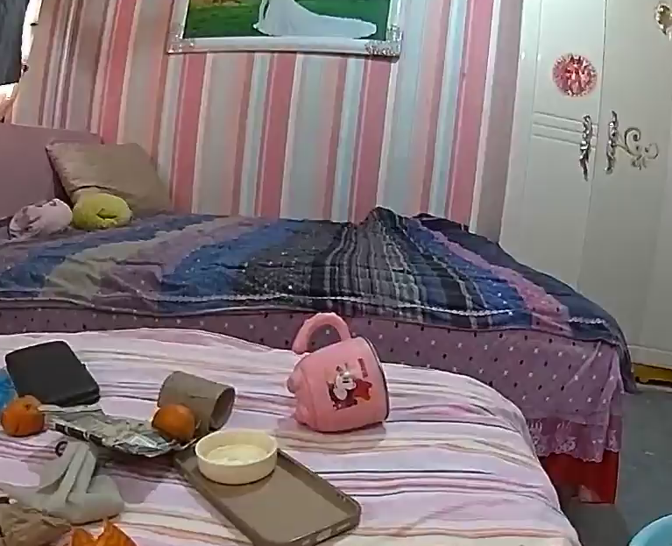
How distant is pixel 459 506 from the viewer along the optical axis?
33.1 centimetres

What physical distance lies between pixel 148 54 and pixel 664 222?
296.5 centimetres

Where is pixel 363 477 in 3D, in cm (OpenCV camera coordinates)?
(1.9, 14.8, 37.3)

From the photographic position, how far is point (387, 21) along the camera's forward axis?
111.27 inches

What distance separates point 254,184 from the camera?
3.038 m

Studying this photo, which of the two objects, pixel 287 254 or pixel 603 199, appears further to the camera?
pixel 603 199

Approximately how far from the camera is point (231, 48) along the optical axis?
9.600 ft

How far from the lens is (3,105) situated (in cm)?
209.3

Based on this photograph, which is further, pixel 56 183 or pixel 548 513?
pixel 56 183

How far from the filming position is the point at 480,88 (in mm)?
2854

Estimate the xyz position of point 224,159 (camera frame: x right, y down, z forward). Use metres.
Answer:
(-0.635, -0.665, 3.031)

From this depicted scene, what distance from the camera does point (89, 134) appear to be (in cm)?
293.1

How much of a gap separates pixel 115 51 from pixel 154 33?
27.1cm

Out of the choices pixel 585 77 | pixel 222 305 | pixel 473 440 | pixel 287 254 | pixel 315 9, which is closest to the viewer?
pixel 473 440

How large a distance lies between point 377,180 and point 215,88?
108.6cm

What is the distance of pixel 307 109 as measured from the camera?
9.705 ft

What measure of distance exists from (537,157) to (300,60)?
4.697ft

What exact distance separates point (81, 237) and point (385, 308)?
1.116m

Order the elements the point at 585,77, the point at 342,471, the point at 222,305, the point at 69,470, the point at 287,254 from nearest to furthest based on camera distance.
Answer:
the point at 69,470 < the point at 342,471 < the point at 222,305 < the point at 287,254 < the point at 585,77

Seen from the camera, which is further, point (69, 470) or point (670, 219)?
point (670, 219)

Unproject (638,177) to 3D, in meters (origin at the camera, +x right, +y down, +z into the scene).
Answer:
(1.386, -0.517, 2.242)

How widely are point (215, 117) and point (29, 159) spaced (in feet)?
3.598

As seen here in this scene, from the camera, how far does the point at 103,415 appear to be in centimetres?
44.6
